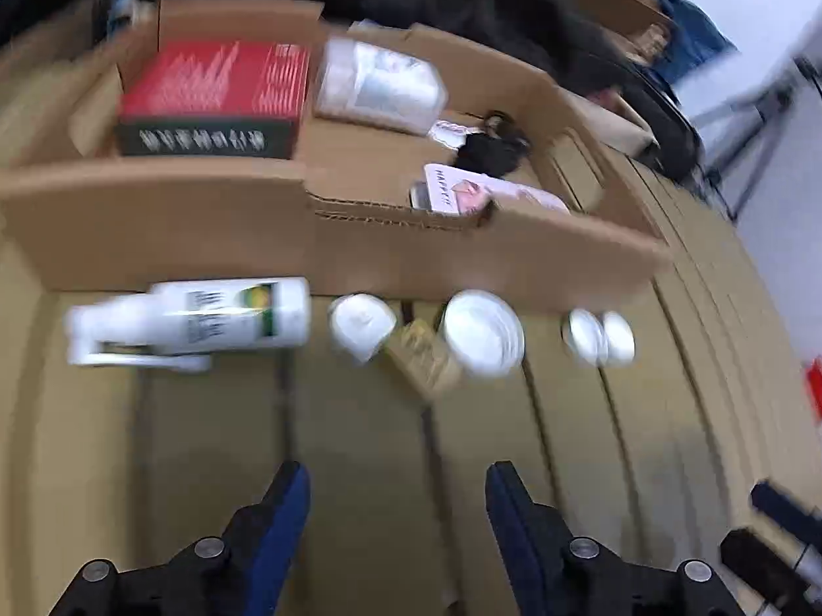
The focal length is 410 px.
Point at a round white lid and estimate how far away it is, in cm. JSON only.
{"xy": [483, 338], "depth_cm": 17.4}
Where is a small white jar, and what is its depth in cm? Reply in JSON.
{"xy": [363, 329], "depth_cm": 16.7}
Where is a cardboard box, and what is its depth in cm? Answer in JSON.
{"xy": [242, 229], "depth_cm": 12.7}
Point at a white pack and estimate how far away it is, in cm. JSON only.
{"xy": [376, 84], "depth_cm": 20.6}
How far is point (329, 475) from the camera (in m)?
0.146
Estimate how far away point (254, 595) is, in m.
0.067
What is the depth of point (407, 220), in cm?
13.8
